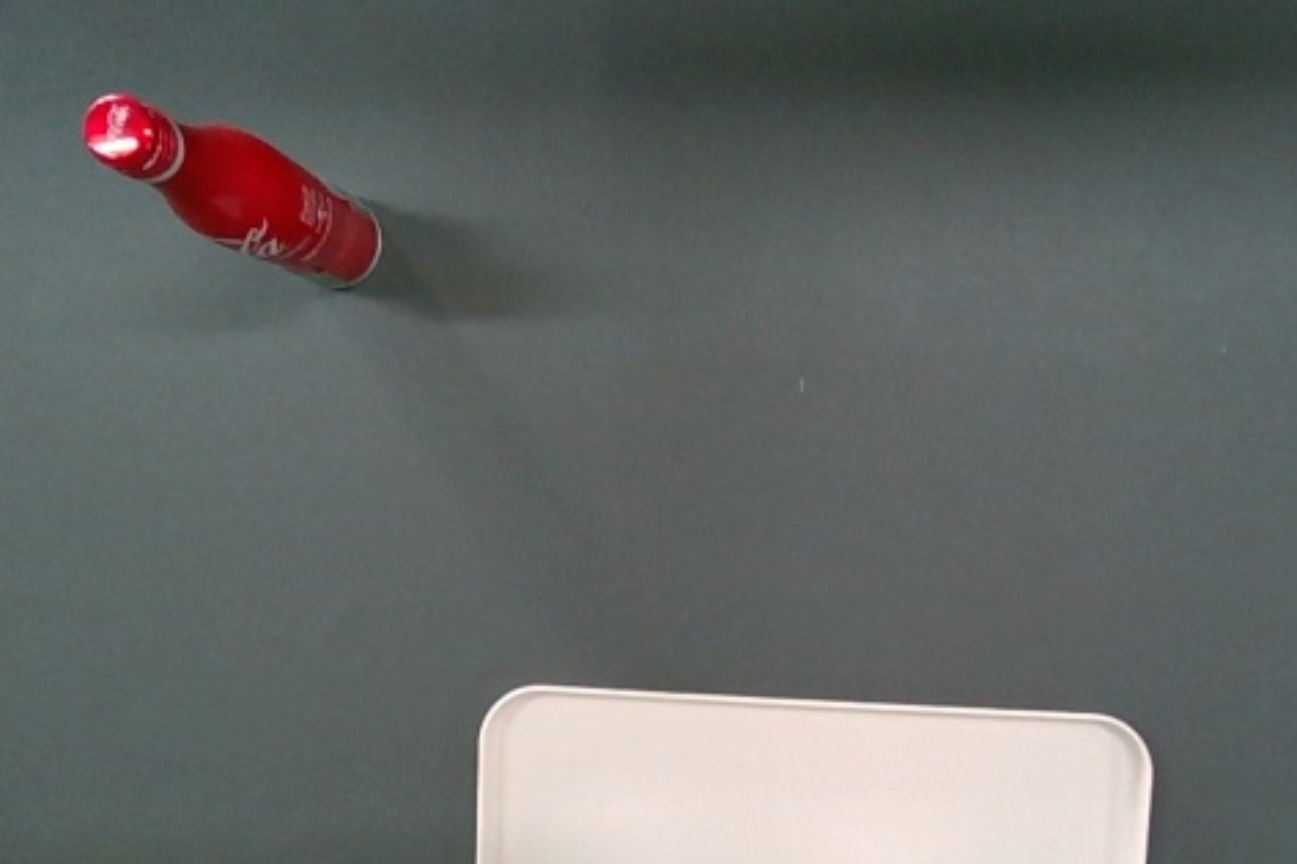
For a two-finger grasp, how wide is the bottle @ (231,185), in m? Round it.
Around 0.05m, I'd say.
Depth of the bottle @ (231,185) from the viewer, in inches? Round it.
Around 18in.
